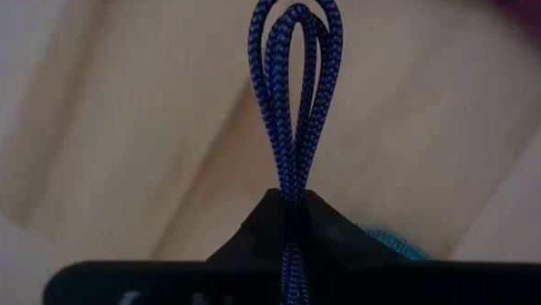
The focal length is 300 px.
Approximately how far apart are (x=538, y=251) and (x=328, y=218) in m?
0.16

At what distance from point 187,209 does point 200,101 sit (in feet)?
0.18

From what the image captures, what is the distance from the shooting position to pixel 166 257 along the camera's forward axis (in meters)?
0.15

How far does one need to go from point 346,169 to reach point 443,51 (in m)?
0.07

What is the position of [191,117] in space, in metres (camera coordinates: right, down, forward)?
(-0.039, -0.017, 0.145)

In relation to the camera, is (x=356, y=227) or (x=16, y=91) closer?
(x=356, y=227)

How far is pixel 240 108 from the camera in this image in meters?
0.14

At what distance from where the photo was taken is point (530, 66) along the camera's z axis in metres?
0.15

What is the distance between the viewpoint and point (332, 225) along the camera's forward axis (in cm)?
7.7

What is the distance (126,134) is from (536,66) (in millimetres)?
207

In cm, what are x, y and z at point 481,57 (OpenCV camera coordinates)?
(10.5, -4.7, 14.7)

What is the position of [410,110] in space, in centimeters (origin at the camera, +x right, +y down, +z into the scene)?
(7.1, -2.1, 14.9)

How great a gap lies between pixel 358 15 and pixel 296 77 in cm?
4.1

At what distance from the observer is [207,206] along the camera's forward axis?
0.15m

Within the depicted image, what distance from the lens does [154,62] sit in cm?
14.1

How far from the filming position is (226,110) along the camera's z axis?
0.14m

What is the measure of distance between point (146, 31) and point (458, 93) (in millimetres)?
156

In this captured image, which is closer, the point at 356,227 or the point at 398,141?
the point at 356,227

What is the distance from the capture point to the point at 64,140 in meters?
0.14

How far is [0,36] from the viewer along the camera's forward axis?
0.447 ft
